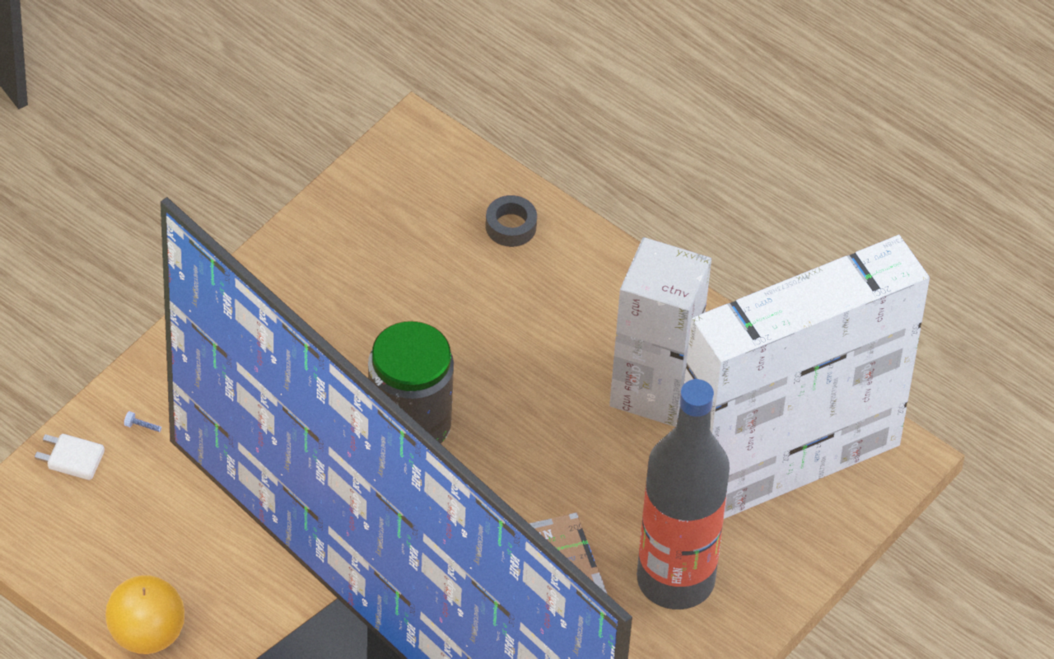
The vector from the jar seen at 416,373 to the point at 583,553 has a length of 23 centimeters.
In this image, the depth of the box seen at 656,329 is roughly 444 centimeters.
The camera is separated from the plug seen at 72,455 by 449 centimeters.
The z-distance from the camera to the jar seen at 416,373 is 443 centimeters.
